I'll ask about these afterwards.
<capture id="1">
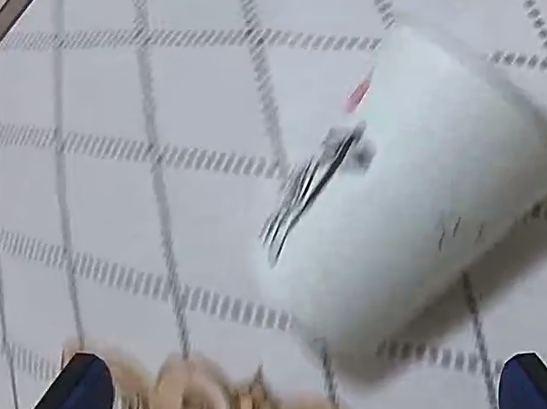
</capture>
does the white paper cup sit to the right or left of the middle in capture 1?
right
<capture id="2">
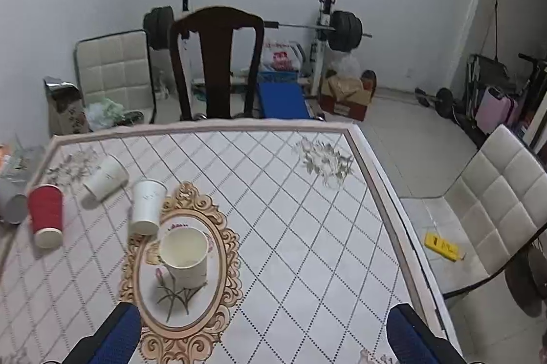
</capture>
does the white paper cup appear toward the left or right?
left
